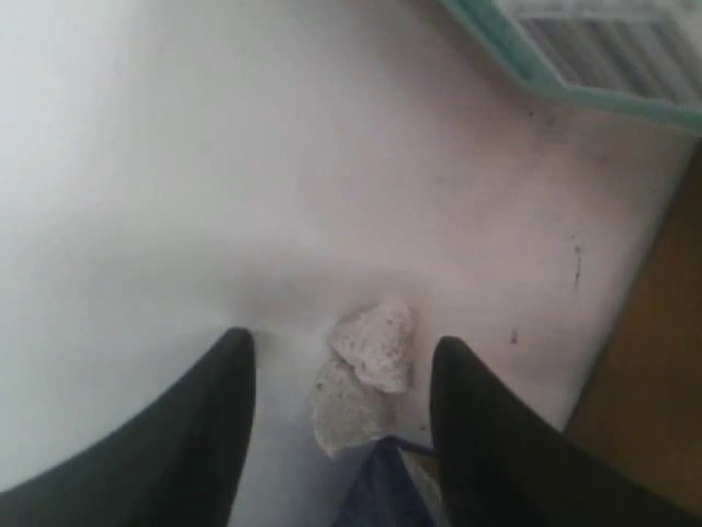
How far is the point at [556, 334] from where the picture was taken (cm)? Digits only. 14.9
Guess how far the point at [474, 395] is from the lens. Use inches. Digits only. 3.7
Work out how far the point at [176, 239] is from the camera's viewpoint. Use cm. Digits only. 11.3
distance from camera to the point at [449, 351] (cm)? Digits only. 11.0
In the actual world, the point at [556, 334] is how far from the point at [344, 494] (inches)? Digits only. 2.8
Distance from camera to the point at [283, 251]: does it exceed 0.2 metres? no
